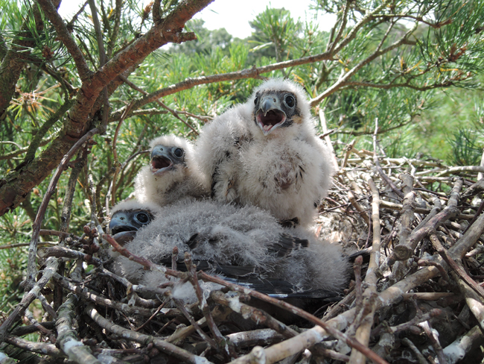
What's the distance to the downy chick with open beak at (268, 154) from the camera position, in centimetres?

48.2 centimetres

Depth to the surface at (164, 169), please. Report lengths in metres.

0.577 metres

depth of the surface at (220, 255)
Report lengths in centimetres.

42.6 centimetres

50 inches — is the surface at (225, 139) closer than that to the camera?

yes

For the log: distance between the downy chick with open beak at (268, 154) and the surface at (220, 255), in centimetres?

12.5 centimetres

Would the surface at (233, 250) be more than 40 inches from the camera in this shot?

no

